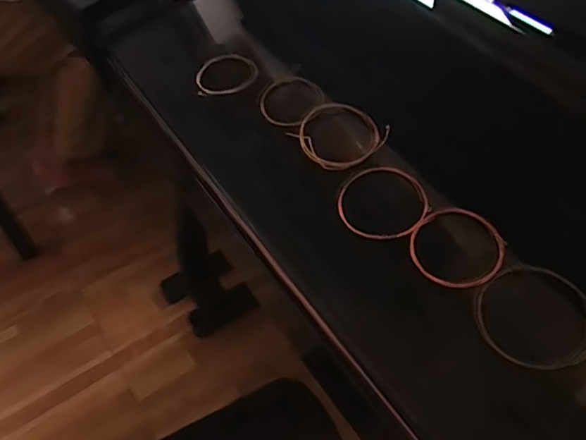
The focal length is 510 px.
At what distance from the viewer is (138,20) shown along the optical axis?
24.84 inches

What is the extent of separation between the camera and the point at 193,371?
1.16 m

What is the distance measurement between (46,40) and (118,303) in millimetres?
671

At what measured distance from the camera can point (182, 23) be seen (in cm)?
68.0

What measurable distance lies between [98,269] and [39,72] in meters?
0.55

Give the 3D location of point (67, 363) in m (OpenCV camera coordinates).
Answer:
(-0.524, 0.333, 1.176)

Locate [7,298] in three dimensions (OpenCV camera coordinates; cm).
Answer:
(-72.1, 19.8, 127.9)

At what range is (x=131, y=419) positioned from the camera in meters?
1.10

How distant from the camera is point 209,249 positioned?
1.28 metres

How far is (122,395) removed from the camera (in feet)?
3.71

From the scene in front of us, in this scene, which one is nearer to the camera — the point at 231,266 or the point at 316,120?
the point at 316,120

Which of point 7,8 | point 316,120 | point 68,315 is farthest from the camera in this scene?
point 68,315

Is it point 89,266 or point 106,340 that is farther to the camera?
point 89,266

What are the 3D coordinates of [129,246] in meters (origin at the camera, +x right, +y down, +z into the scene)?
(-0.453, 0.073, 1.401)

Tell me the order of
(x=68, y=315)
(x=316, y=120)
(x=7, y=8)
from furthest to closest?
(x=68, y=315)
(x=7, y=8)
(x=316, y=120)

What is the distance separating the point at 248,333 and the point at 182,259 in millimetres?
251

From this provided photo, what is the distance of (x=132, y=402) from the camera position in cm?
112.3

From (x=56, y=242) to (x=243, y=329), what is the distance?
617 mm

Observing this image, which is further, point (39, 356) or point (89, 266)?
point (89, 266)

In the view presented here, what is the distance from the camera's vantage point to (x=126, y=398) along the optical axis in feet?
3.71

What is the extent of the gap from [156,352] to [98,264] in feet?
1.09

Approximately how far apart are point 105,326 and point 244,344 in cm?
34.6

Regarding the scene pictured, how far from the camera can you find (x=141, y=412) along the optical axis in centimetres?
111.2
